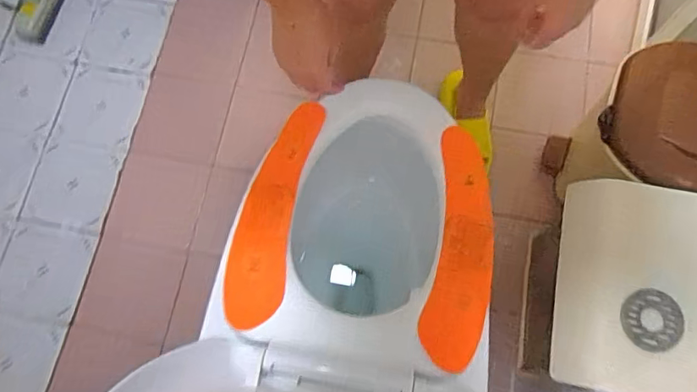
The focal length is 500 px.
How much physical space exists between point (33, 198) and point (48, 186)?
0.043 metres

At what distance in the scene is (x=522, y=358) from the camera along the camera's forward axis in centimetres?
99.1

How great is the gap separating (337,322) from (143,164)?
734 millimetres

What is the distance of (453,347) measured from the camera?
625 millimetres

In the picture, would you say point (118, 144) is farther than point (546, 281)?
Yes

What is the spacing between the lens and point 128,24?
4.069ft

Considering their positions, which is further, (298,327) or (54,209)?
(54,209)

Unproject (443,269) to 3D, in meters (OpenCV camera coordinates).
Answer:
(0.127, 0.098, 0.663)

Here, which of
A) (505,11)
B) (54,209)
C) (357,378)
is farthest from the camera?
(54,209)

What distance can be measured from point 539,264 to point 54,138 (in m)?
1.130

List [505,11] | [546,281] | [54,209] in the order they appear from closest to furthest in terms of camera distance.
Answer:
[505,11], [546,281], [54,209]

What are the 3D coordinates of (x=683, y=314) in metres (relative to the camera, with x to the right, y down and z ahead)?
(0.456, 0.162, 0.679)

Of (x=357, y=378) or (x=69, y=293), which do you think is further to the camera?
(x=69, y=293)

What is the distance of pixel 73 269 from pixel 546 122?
3.620 feet

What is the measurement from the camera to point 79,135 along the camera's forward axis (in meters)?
1.170

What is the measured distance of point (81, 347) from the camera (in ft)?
3.506

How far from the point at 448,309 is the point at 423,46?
0.779m

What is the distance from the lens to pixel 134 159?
3.840 ft

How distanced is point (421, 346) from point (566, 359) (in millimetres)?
219

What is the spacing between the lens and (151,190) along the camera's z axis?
1.190m

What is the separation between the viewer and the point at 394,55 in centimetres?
124.3

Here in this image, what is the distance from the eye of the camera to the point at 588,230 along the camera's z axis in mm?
742

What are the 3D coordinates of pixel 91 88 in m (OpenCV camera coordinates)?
(-0.618, -0.259, 1.199)
